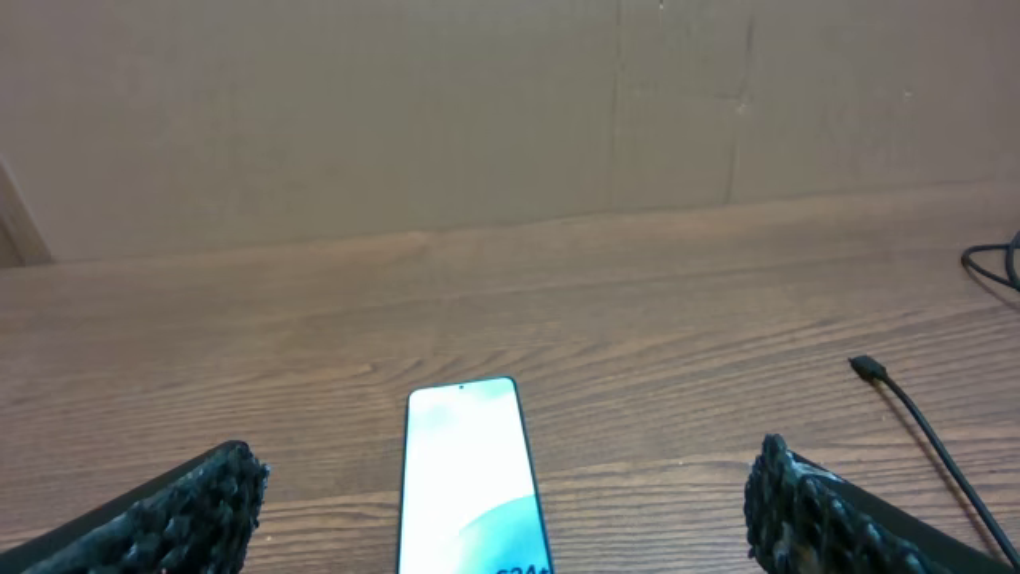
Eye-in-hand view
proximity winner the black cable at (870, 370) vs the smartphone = smartphone
